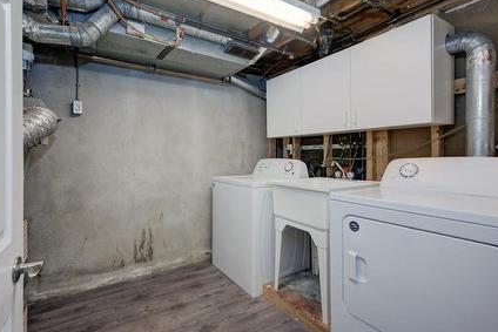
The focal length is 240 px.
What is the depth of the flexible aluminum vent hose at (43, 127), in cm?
155.3
